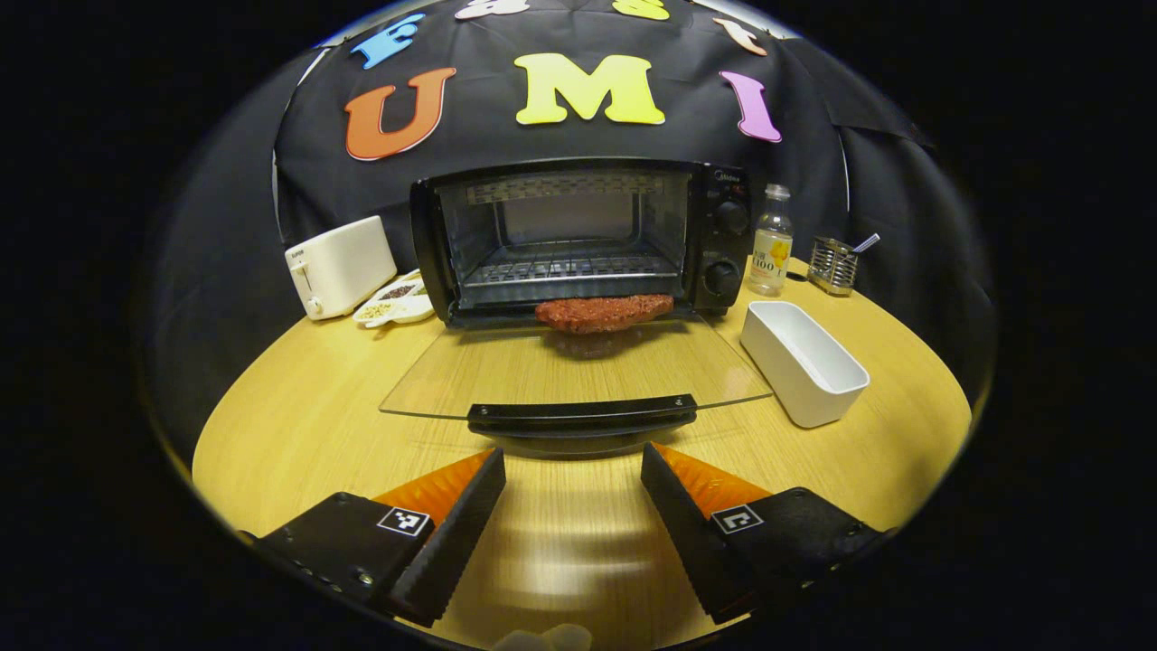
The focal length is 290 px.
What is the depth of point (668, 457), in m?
0.125
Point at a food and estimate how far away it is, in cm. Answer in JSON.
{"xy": [572, 315], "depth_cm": 25.4}
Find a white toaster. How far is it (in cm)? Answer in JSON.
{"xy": [339, 263], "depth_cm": 33.1}
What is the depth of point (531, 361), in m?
0.263
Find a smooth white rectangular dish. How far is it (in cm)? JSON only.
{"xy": [821, 364], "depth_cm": 19.0}
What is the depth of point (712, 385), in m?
0.217
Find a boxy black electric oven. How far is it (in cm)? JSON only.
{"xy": [664, 245], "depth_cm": 32.4}
